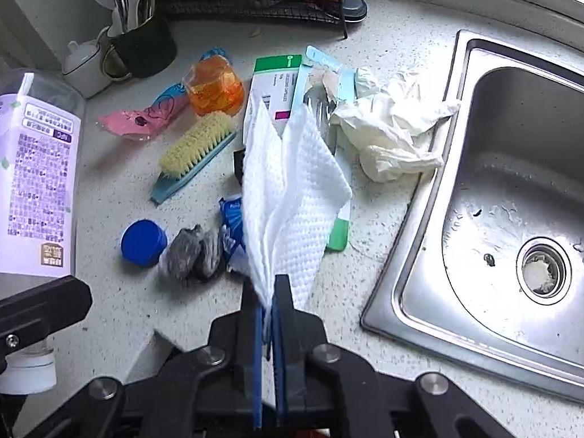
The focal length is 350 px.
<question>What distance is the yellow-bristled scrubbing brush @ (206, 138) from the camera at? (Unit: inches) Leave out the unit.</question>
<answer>14.0</answer>
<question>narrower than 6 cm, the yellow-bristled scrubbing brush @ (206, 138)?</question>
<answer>yes</answer>
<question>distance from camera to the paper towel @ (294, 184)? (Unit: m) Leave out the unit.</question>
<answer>0.146</answer>
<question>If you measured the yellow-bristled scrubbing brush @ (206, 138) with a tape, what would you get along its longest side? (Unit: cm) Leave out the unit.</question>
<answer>11.5</answer>
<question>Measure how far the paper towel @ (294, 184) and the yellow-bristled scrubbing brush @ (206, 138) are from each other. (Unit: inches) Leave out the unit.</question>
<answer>9.0</answer>
